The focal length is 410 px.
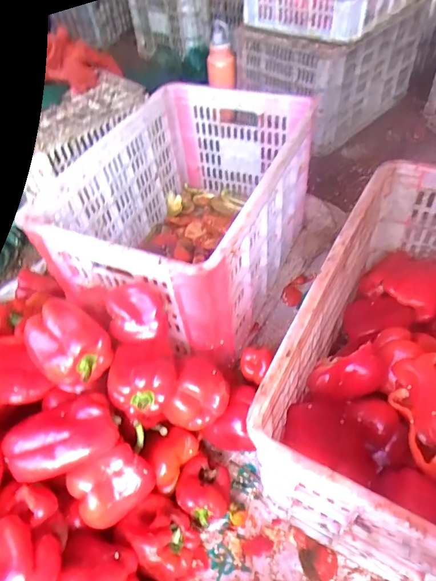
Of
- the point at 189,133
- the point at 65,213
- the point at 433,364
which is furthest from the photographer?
the point at 189,133

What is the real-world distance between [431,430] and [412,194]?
0.38 m

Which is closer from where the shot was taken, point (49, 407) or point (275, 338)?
point (49, 407)

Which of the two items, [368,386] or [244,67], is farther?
[244,67]

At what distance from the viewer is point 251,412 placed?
0.41 meters

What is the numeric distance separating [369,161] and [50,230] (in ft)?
2.96

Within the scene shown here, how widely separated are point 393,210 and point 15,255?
0.85m

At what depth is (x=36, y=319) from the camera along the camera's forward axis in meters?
0.55

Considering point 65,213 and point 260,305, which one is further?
point 260,305

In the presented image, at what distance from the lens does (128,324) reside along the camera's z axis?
56.4 cm

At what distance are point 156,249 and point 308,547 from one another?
604 mm

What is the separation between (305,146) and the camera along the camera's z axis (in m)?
0.81

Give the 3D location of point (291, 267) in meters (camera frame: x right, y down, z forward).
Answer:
(0.158, -0.050, 0.878)

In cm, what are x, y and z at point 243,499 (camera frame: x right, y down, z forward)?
(3.9, 32.0, 62.6)

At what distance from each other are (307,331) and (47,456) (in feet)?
1.12

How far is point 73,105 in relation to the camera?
890 millimetres

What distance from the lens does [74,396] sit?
564 mm

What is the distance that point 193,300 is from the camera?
23.53 inches

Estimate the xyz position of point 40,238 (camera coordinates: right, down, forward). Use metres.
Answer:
(-0.277, -0.081, 0.636)

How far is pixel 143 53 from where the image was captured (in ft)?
5.38

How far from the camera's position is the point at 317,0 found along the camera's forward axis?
2.970 feet

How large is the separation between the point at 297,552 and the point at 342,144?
101.0cm

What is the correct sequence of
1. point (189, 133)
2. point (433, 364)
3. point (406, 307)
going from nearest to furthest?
point (433, 364), point (406, 307), point (189, 133)
